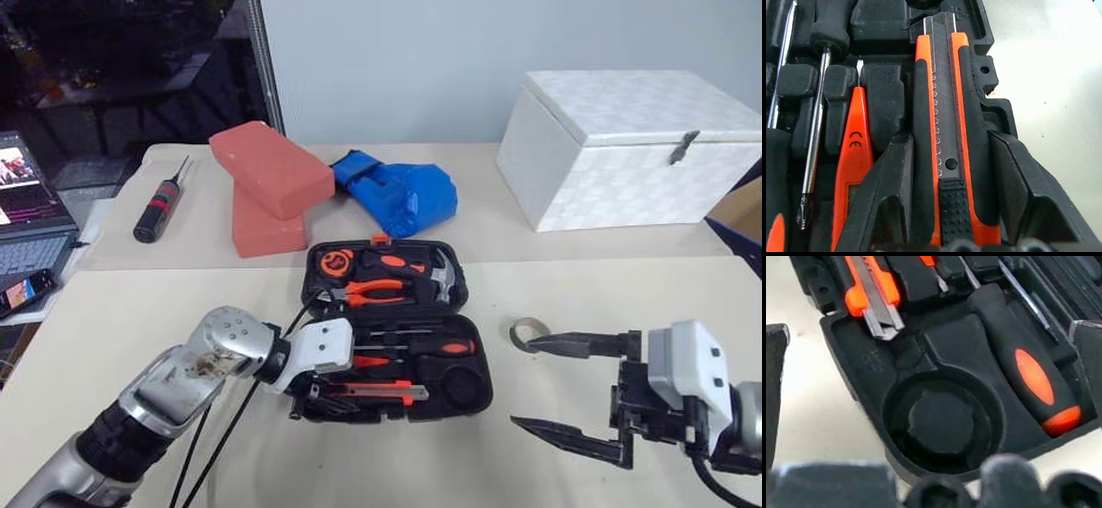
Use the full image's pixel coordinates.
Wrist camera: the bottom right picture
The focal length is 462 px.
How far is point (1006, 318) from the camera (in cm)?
25.3
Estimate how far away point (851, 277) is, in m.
0.24
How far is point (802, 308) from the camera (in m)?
0.27
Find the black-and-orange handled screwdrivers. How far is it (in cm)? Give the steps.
Position in the image: (1022, 353)
Edges: (978, 289), (1068, 430)
Span in pixels = √((1068 − 978)² + (430 − 289)²) = 167 px
True span ≈ 8.9 cm
Depth = focal length × true span / span in pixels = 462 × 8.9 / 167 = 24.6 cm
